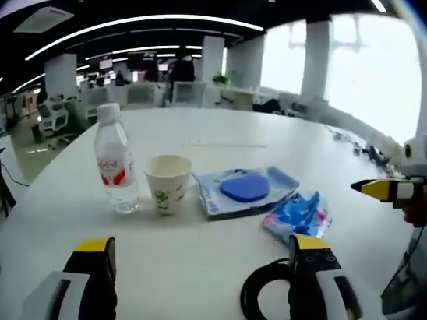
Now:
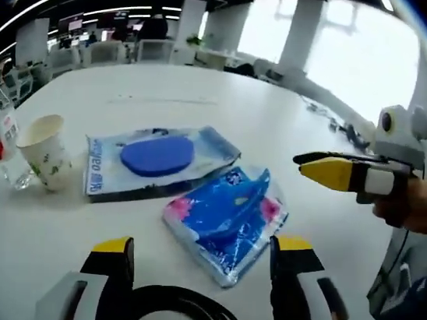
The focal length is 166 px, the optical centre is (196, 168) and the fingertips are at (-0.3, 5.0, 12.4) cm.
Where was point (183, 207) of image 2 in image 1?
[274, 219]
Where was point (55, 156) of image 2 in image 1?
[185, 187]
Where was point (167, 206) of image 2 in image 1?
[264, 220]
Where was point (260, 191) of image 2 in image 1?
[315, 206]
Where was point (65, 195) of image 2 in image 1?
[180, 217]
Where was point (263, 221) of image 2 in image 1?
[318, 224]
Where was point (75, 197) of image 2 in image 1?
[191, 218]
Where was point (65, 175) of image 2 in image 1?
[184, 202]
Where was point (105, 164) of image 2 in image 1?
[212, 194]
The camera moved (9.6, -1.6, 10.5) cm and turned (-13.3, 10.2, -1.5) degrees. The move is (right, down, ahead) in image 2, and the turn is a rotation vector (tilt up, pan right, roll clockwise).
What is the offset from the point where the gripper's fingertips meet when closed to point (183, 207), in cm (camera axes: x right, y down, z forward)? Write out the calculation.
In image 1: (274, 219)
Lens distortion: too large to triangulate
Depth by eye ~ 17.8 cm
Right of the camera = (x - centre x) * depth / focal length = (183 - 196) * 17.8 / 166 = -1.4 cm
Down from the camera = (y - centre y) * depth / focal length = (207 - 168) * 17.8 / 166 = 4.2 cm
From the fingertips = (right, down, depth) - fingertips = (-1.4, 4.2, 17.8) - (-0.3, 5.0, 12.4) = (-1.1, -0.8, 5.4) cm
Is that point where the fingertips would close? no
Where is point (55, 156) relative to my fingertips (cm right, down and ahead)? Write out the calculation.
In image 1: (185, 187)
Lens distortion: too large to triangulate
Depth by eye ~ 13.5 cm
Right of the camera ~ -15.8 cm
Down from the camera ~ -1.4 cm
From the fingertips = (right, down, depth) - fingertips = (-15.8, -1.4, 13.5) - (-0.3, 5.0, 12.4) = (-15.5, -6.4, 1.1) cm
Is that point where the fingertips would close? no
